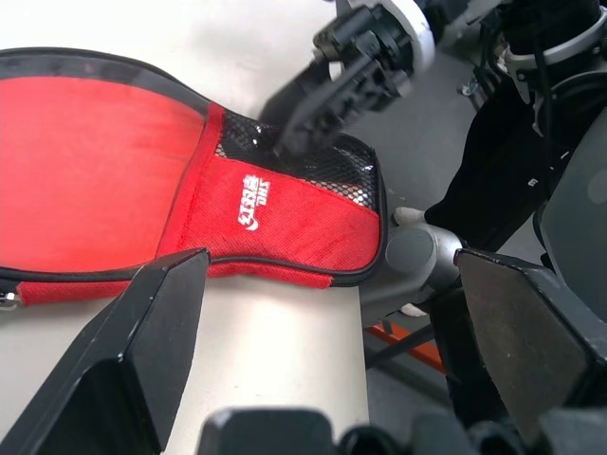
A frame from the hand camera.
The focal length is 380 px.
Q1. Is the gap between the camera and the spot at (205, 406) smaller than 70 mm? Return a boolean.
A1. False

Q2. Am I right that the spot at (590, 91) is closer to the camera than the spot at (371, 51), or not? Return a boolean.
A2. False

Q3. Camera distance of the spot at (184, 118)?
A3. 251 mm.

